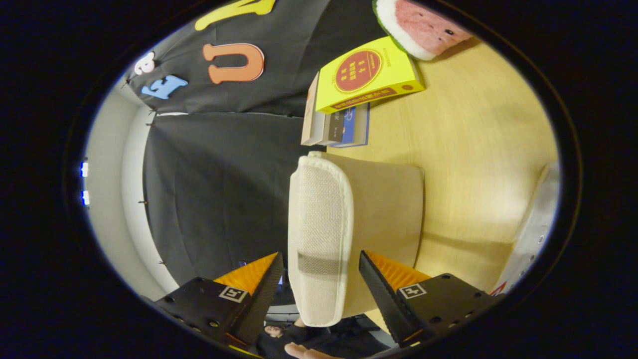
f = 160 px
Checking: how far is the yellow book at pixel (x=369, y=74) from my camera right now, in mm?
230
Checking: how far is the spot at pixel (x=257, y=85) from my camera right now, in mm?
575
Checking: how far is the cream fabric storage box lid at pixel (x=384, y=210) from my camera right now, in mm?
164
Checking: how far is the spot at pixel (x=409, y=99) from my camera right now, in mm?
234
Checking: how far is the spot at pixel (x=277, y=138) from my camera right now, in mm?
887
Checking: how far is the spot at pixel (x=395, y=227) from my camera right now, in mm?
171
